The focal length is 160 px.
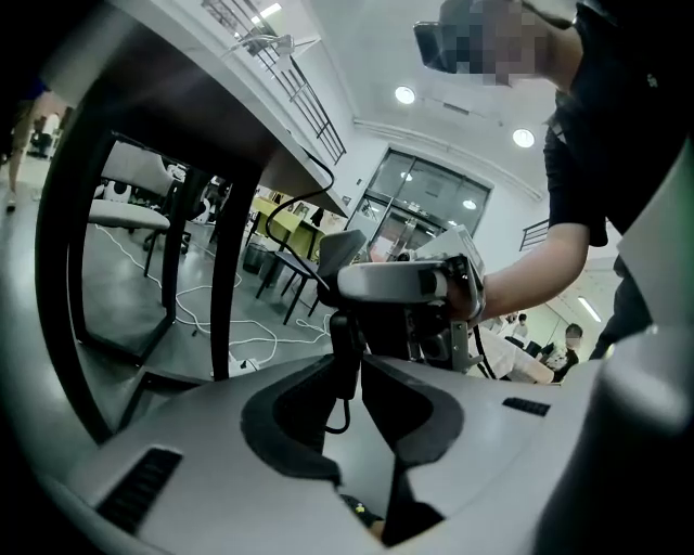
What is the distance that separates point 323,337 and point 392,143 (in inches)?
214.91

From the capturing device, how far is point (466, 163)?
339.4 centimetres

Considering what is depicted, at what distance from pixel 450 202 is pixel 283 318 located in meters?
4.92

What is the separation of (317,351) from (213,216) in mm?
2855

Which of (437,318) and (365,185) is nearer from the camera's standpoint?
(437,318)

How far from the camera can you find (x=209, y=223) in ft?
7.27

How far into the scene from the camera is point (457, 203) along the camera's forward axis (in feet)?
12.56

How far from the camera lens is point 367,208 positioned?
449.3cm

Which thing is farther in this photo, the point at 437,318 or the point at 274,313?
the point at 274,313

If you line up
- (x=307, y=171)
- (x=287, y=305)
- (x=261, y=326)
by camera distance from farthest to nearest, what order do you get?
1. (x=287, y=305)
2. (x=261, y=326)
3. (x=307, y=171)

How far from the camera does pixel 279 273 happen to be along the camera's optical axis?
164.9 cm

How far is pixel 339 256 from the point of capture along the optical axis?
1.07 m

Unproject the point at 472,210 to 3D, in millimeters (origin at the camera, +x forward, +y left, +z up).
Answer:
(3710, -3467, 1825)

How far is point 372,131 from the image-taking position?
406.9cm

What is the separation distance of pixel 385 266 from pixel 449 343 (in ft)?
0.36

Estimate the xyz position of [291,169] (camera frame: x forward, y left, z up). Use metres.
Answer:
(0.218, 0.084, 0.164)

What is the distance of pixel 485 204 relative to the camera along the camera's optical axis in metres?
3.49

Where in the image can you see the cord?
[343, 345]
